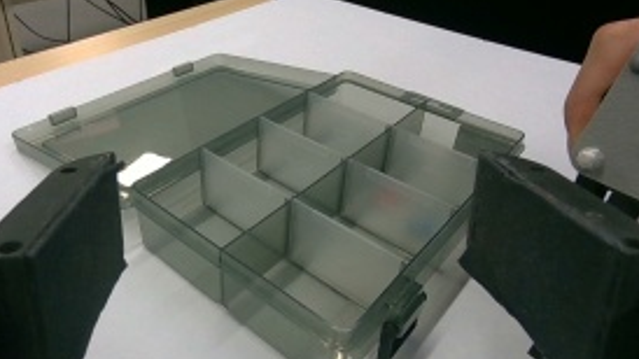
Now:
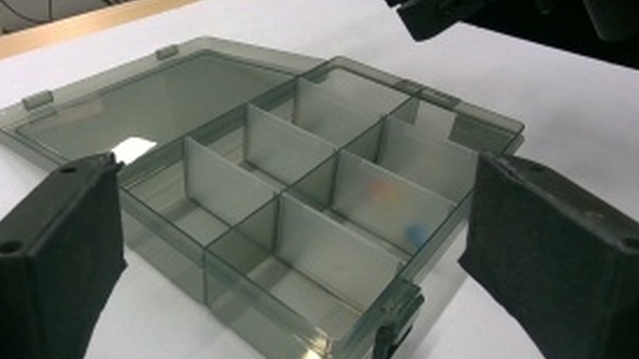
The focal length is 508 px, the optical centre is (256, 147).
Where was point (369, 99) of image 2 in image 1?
[376, 110]
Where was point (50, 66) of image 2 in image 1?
[73, 84]
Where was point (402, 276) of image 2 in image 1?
[404, 274]
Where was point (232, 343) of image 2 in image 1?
[247, 339]
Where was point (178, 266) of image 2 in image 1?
[196, 268]
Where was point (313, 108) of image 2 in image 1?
[323, 120]
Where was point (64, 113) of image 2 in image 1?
[86, 127]
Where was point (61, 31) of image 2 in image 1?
[82, 50]
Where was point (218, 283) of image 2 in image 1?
[234, 282]
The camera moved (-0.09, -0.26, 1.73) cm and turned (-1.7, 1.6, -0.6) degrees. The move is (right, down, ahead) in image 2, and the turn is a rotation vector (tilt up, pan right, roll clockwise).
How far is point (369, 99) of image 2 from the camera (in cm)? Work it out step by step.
Match in image 1: (376, 110)
Lens distortion: small
With the camera's turn undone = (376, 110) rotated by (1.7, -1.6, 0.6) degrees = (362, 96)
Shift in x = 362 − 369 = -7 px, too small to triangulate
Depth ≈ 33.5 cm
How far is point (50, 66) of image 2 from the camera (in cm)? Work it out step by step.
Match in image 1: (73, 84)
Lens distortion: small
With the camera's turn undone = (73, 84) rotated by (1.7, -1.6, 0.6) degrees = (57, 66)
Shift in x = 57 − 50 = 7 px, too small to triangulate
Depth ≈ 40.9 cm
